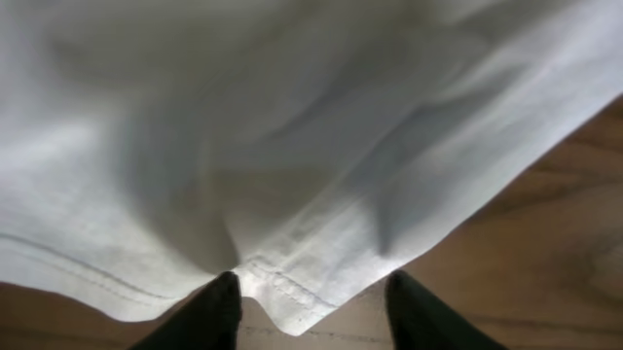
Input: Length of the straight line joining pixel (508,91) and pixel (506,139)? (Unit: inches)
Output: 0.6 in
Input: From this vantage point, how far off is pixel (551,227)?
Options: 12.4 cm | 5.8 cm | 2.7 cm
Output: 12.4 cm
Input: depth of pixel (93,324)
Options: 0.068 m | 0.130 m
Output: 0.130 m
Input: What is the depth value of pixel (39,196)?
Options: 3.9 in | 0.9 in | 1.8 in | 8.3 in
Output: 3.9 in
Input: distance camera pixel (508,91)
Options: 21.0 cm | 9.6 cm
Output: 9.6 cm
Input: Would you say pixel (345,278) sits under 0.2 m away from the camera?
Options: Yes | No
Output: Yes
